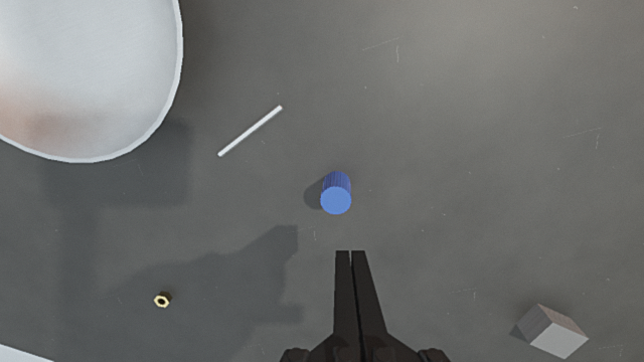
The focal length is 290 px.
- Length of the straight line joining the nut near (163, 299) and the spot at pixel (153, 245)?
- Approx. 6.2 cm.
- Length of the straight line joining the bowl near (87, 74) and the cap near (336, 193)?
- Approx. 19.8 cm.
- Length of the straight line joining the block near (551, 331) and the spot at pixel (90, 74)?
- Approx. 41.0 cm.
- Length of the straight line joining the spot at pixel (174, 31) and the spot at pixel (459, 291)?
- Approx. 29.5 cm.
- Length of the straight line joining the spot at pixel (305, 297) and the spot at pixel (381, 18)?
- Approx. 23.7 cm.
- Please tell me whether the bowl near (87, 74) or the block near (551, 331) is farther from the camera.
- The block.
